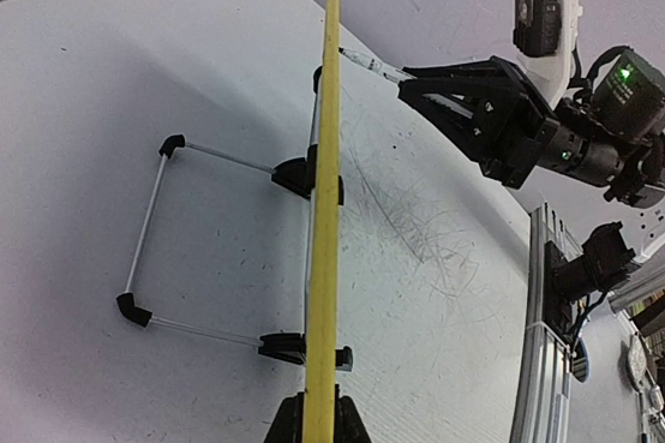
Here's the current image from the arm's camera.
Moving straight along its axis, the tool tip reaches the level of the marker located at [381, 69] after 9in.
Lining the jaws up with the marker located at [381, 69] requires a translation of 2in right and 2in up.
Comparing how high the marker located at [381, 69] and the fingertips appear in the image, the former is higher.
